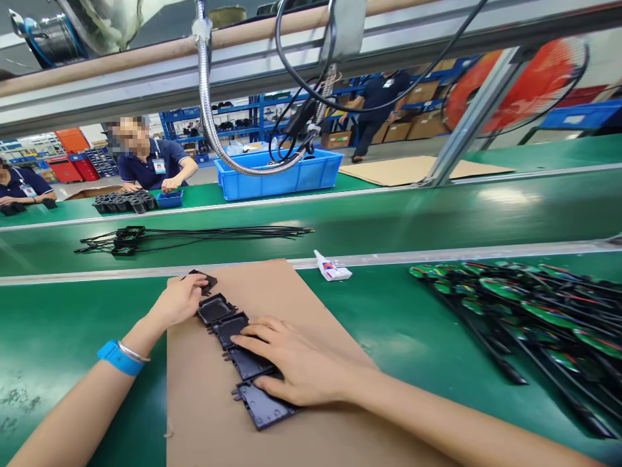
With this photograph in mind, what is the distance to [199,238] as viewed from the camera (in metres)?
0.583

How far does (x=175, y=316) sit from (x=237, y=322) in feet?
0.417

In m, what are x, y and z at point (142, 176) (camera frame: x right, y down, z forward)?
(-0.966, -0.491, 0.989)

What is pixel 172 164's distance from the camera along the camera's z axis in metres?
0.993

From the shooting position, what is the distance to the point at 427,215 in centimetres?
123.2

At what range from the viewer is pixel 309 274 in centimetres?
51.4

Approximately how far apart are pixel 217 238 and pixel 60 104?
528mm

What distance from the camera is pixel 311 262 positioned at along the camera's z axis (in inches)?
21.69

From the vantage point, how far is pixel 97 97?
0.176m

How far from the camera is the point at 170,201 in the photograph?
0.757 metres

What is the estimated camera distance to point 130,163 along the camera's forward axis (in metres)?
0.919

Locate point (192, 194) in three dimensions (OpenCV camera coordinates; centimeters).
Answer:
(-57.3, -28.5, 97.8)

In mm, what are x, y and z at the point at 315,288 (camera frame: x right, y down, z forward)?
(8, 146, 480)

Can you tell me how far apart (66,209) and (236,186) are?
1320mm

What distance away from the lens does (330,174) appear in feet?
3.249
